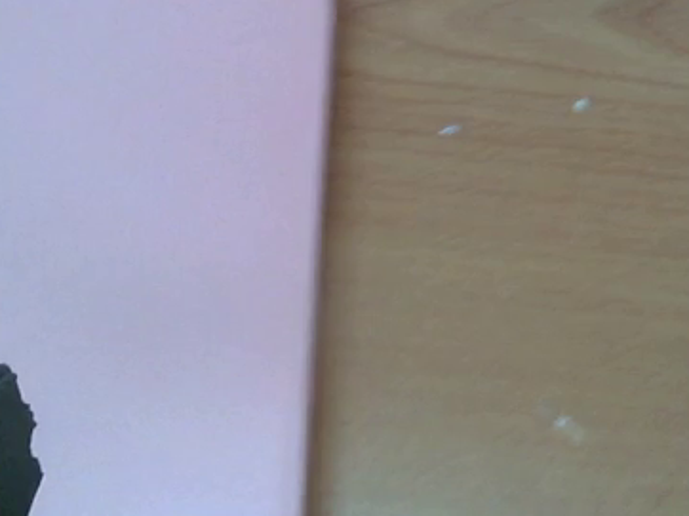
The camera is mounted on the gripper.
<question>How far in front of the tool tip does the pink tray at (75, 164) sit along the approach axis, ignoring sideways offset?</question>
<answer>13.0 centimetres</answer>
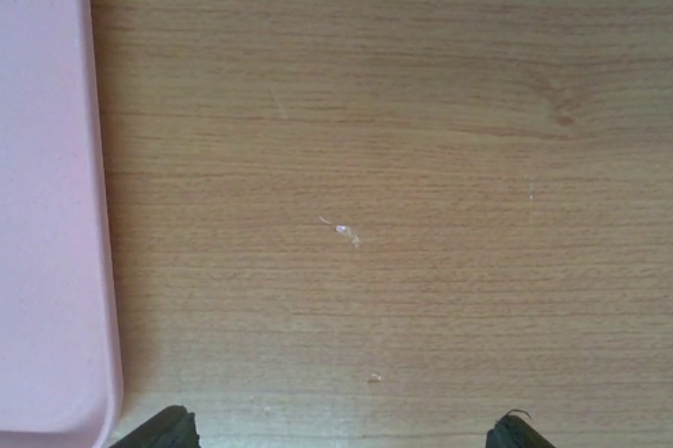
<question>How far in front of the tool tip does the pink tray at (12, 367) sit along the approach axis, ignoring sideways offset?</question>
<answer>6.4 centimetres</answer>
